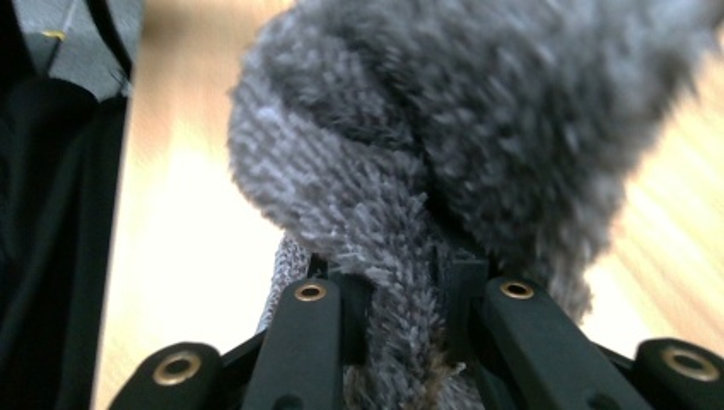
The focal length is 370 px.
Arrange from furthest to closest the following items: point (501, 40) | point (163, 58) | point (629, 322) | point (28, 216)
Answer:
point (163, 58) → point (28, 216) → point (629, 322) → point (501, 40)

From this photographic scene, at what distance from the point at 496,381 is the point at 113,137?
282 millimetres

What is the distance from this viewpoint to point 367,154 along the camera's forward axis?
0.076m

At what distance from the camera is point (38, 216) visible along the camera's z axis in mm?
201

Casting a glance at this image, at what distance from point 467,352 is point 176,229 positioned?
0.137m

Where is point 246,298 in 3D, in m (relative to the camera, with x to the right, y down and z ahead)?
(-0.046, 0.038, 0.149)

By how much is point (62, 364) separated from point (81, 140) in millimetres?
147

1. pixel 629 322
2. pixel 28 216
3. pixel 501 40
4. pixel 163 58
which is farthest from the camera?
pixel 163 58

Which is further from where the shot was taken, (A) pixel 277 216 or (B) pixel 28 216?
(B) pixel 28 216

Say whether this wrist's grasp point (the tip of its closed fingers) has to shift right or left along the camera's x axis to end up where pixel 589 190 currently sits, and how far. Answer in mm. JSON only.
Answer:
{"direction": "right", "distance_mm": 33}

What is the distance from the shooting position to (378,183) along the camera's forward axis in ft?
0.247

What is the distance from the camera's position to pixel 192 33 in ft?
0.795

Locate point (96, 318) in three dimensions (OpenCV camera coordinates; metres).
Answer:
(-0.133, 0.057, 0.184)

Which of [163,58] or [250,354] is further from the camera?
[163,58]

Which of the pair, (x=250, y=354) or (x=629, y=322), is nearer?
(x=250, y=354)

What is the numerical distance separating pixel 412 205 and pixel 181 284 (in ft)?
0.381

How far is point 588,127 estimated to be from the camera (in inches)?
2.43

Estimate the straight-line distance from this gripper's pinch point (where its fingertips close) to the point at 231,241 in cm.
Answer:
8.3

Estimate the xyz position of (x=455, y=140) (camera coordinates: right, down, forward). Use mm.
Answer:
(18, -12, 72)

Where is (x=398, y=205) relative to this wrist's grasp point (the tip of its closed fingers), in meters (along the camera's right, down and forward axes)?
(-0.001, -0.006, -0.037)

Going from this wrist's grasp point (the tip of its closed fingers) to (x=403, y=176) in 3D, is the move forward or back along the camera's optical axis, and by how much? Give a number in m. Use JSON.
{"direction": "back", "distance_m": 0.036}

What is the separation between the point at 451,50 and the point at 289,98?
33mm

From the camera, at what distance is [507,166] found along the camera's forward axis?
70mm

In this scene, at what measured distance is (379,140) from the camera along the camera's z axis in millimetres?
76

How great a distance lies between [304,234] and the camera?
0.076 m

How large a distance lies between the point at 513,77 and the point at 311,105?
0.038 m

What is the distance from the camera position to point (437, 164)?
0.249 ft
